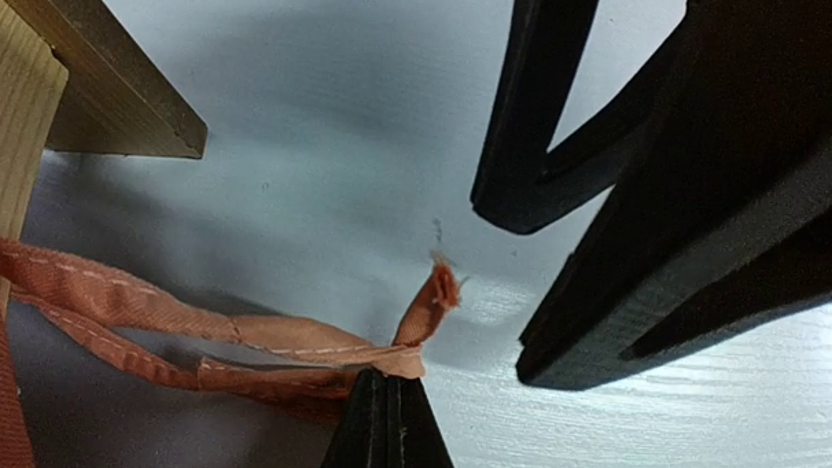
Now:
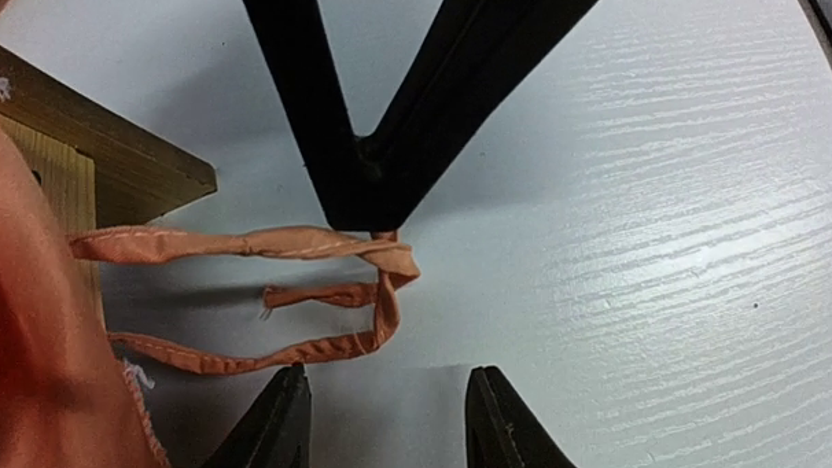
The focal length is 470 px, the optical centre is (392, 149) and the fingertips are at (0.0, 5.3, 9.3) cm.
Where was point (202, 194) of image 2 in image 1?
[182, 155]
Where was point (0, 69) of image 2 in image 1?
out of view
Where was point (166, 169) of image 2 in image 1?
[154, 116]
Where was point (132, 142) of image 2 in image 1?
[126, 70]
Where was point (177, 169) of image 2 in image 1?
[167, 120]
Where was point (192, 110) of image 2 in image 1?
[214, 57]
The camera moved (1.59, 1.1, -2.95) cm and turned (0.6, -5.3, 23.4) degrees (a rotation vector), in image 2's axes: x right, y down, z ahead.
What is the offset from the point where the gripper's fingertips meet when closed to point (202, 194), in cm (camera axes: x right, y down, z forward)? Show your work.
In image 1: (182, 155)
Lens distortion: too large to triangulate
Estimated depth ≈ 15.4 cm
Right of the camera ≈ -6.6 cm
Down from the camera ≈ 1.5 cm
From the fingertips = (right, down, depth) − fingertips = (-6.6, 1.5, 15.4) − (0.0, 5.3, 9.3) = (-6.6, -3.8, 6.1) cm
Is that point where the fingertips would close? no
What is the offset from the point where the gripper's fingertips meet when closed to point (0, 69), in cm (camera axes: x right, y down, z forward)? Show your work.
In image 1: out of view, so can't triangulate
Estimated depth ≈ 8.0 cm
Right of the camera ≈ -9.0 cm
Down from the camera ≈ -1.8 cm
From the fingertips = (right, down, depth) − fingertips = (-9.0, -1.8, 8.0) − (0.0, 5.3, 9.3) = (-9.0, -7.1, -1.3) cm
Is that point where the fingertips would close? no
